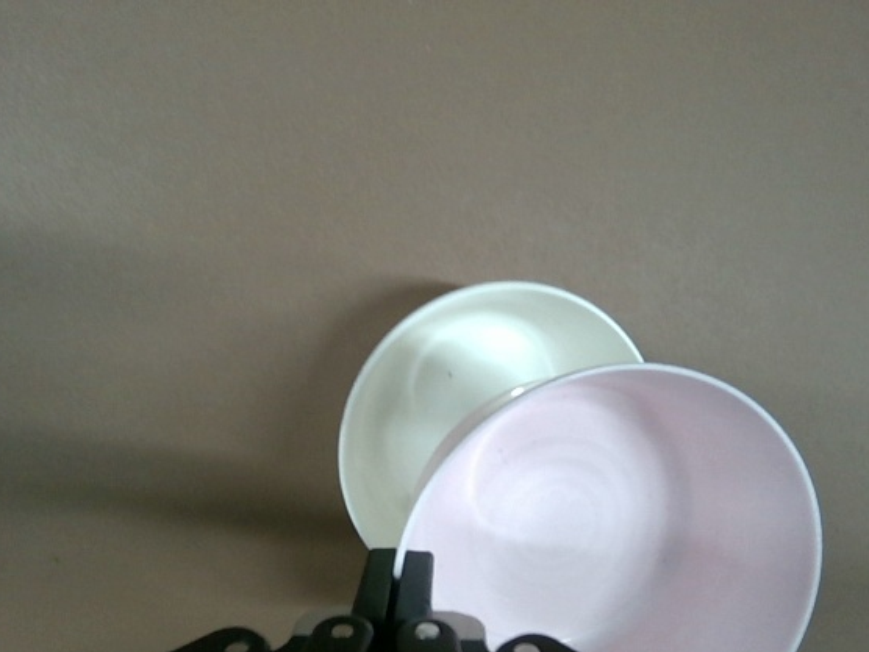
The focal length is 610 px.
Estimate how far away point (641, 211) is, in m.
0.247
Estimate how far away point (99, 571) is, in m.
0.224
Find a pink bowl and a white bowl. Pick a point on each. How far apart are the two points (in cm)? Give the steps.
Pink bowl: pixel (629, 530), depth ≈ 19.5 cm
White bowl: pixel (435, 410), depth ≈ 23.5 cm
Difference in the image plane ≈ 7.3 cm
Depth difference = 23.5 − 19.5 = 4.0 cm
Total distance = √(difference in the image plane² + depth difference²) = √(7.3² + 4.0²) = 8.3 cm
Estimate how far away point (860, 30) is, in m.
0.256
